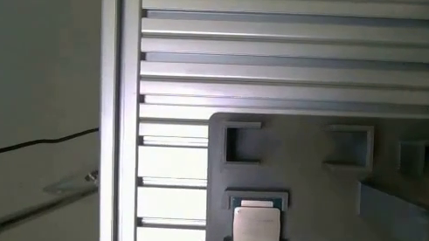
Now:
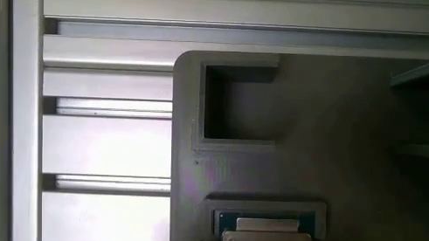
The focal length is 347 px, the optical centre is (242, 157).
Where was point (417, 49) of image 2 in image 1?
[340, 109]
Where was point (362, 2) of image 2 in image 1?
[309, 84]
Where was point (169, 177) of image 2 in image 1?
[206, 179]
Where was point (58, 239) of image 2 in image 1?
[144, 212]
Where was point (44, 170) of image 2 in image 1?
[138, 175]
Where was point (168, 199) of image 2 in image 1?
[205, 191]
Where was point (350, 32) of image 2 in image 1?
[303, 100]
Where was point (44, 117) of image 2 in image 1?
[138, 146]
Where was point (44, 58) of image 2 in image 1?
[140, 115]
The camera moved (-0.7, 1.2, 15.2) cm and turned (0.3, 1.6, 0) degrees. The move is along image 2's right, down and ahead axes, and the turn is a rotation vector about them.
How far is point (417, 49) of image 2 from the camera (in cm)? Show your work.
In image 1: (340, 109)
Lens distortion: small
With the camera's turn undone = (340, 109) rotated by (-0.3, -1.6, 0) degrees = (330, 111)
Shift in x = 330 - 417 = -87 px
Pixels from centre = 330 - 242 = 88 px
Depth = (focal length * move right - pixels from centre * move ahead) / shift = (347 * (-0.7) - 88 * 15.2) / (-87) = (-242.9 - 1337.6) / (-87) = -1580.5 / (-87) = 18.2 cm
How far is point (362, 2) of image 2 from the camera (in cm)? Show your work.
In image 1: (309, 84)
Lens distortion: small
With the camera's turn undone = (309, 84) rotated by (-0.3, -1.6, 0) degrees = (299, 86)
Shift in y = 86 - 2 = 84 px
Pixels from centre = 86 - 157 = -71 px
Depth = (focal length * move down - pixels from centre * move ahead) / shift = (347 * 1.2 - (-71) * 15.2) / 84 = (416.4 - (-1079.2)) / 84 = 1495.6 / 84 = 17.8 cm
